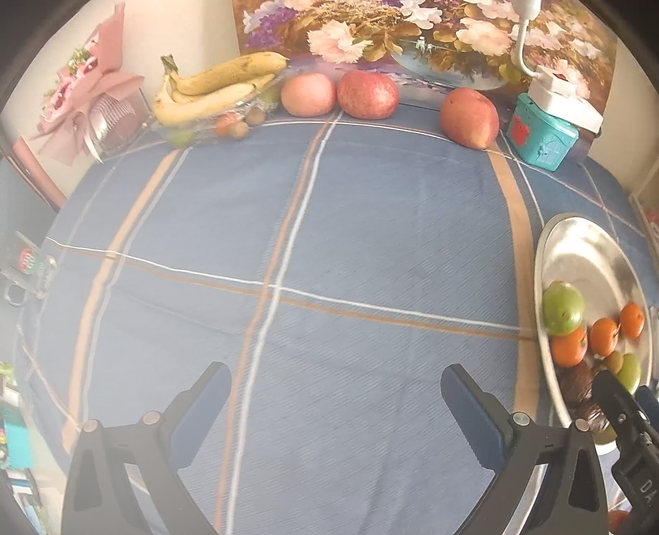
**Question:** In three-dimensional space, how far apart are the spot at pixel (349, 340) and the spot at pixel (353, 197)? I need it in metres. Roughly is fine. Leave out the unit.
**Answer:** 0.12

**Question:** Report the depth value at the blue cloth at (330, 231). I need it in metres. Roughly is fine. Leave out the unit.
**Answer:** 0.20

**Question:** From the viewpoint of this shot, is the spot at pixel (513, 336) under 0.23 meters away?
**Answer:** Yes.

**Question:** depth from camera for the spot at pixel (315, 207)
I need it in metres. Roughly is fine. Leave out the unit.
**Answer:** 0.21

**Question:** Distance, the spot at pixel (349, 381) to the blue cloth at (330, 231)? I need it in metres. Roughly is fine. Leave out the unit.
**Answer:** 0.12

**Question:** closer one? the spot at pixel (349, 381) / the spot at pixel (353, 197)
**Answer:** spot at pixel (349, 381)

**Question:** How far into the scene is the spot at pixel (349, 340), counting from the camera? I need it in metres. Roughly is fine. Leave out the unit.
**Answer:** 0.17

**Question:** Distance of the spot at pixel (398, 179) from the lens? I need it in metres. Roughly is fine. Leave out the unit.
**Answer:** 0.22

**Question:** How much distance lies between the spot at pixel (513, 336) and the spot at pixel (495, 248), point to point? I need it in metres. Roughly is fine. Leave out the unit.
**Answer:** 0.08

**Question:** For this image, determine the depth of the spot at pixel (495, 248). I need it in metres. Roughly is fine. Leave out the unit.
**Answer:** 0.18

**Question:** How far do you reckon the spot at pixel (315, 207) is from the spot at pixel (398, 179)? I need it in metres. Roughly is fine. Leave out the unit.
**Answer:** 0.08

